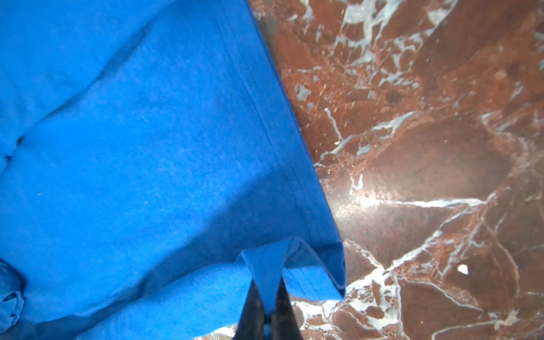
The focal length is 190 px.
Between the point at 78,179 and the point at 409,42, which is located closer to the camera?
the point at 409,42

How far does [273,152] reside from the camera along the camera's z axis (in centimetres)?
12.2

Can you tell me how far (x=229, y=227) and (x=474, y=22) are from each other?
17.2cm

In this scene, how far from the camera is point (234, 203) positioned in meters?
0.14

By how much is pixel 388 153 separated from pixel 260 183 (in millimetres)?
80

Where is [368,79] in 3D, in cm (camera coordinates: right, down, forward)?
(5.5, -4.6, 10.2)

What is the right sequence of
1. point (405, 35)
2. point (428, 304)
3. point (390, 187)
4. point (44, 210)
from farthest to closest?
point (44, 210)
point (428, 304)
point (390, 187)
point (405, 35)

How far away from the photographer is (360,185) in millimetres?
121

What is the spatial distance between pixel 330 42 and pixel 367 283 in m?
0.15

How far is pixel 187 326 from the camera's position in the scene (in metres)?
0.17

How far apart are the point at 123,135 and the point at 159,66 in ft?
0.18

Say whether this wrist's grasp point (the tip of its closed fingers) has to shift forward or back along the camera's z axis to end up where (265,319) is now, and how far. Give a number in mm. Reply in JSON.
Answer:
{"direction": "back", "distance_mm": 27}

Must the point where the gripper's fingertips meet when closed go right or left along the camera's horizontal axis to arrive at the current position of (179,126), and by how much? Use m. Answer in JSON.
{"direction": "left", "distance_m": 0.056}

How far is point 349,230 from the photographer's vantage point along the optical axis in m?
0.13

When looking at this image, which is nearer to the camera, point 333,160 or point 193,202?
point 333,160

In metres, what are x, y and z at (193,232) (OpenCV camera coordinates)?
(-0.058, 0.046, 0.153)

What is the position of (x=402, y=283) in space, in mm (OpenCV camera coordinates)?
(98, 75, 137)

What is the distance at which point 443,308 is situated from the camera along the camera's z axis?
0.14 metres

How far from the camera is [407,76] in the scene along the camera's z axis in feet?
0.32

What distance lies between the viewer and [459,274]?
0.417ft

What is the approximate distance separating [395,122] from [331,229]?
0.238 ft

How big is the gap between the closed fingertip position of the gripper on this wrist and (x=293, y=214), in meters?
0.05

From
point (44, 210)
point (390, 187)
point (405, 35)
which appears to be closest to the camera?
point (405, 35)

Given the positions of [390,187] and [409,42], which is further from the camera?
[390,187]

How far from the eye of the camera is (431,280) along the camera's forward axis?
132 mm

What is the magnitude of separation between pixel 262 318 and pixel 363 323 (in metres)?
0.14

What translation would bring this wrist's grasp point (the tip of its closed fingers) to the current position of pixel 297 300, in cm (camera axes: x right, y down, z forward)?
(2.8, 5.0, 6.5)
